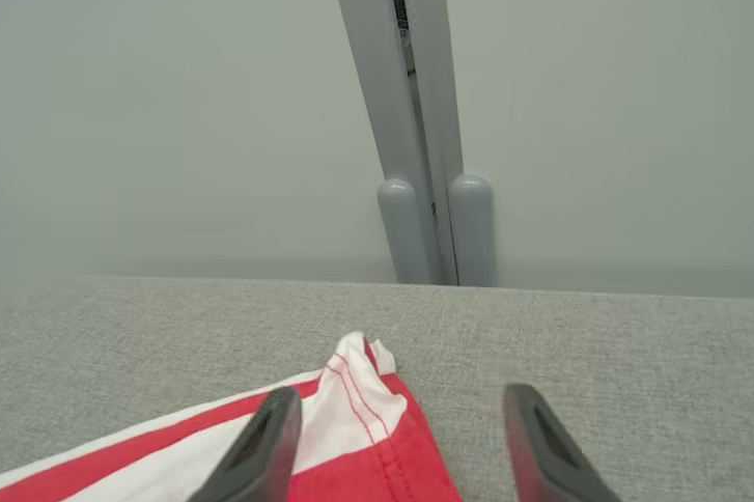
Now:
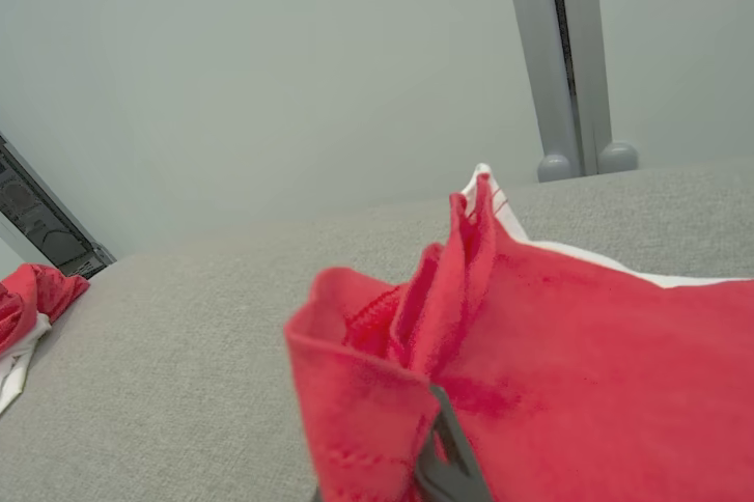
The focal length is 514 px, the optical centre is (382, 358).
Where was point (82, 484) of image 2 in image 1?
out of view
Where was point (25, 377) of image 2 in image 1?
out of view
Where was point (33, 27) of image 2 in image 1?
out of view
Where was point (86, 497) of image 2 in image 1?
out of view
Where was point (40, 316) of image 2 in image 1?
out of view
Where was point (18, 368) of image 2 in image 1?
out of view
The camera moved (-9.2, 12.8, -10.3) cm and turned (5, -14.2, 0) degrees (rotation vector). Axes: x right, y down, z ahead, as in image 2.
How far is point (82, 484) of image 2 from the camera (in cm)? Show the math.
In image 1: out of view, so can't triangulate
Estimated depth ≈ 28.2 cm
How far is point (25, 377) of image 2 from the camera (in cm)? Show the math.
In image 1: out of view, so can't triangulate
Estimated depth ≈ 42.2 cm
